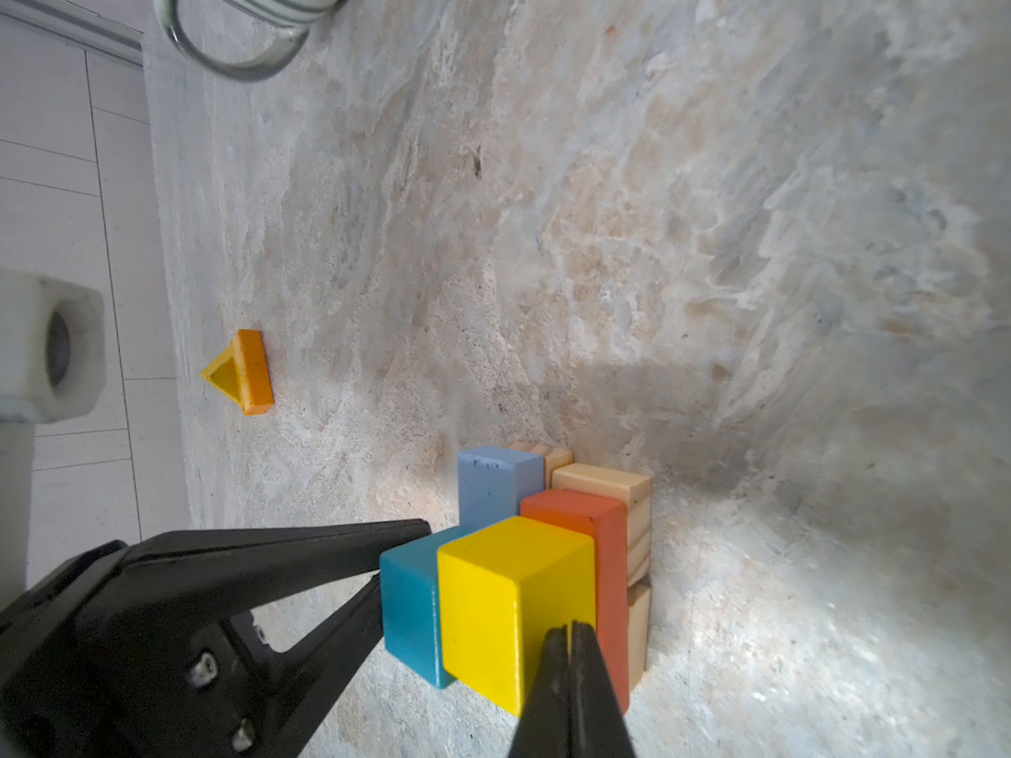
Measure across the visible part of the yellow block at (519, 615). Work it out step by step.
Physical size ≈ 3.9 cm
Edge pixels: (440, 618), (595, 614)
Size in pixels = sqrt((595 - 440)^2 + (618 - 614)^2) = 155 px
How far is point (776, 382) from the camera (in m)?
0.11
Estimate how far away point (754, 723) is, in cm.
12.1
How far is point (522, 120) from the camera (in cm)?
15.4
